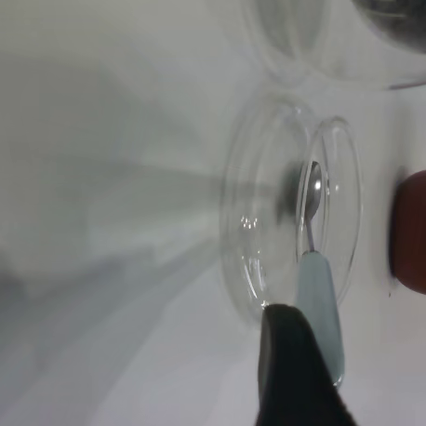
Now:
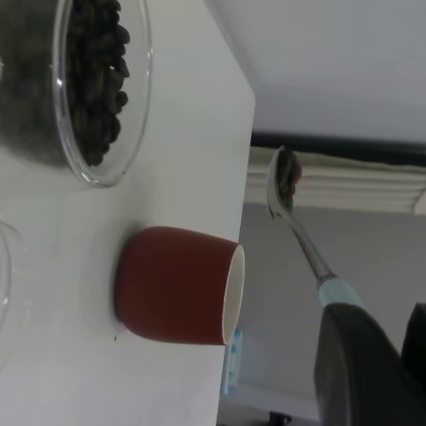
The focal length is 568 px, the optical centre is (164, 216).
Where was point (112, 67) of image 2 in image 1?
out of view
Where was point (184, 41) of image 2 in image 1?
out of view
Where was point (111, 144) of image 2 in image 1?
out of view
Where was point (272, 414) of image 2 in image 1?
out of view
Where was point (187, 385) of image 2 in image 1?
out of view
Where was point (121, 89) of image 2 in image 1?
out of view
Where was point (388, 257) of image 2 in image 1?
out of view
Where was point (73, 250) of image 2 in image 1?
[365, 186]
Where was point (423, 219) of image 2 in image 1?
out of view
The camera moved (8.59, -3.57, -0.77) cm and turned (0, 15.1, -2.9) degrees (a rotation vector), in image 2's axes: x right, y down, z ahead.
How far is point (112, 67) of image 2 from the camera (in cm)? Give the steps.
Match in image 1: out of view, so can't triangulate
Depth ~ 21.7 cm
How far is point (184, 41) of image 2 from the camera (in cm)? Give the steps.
Match in image 1: out of view, so can't triangulate
Depth ~ 54.5 cm
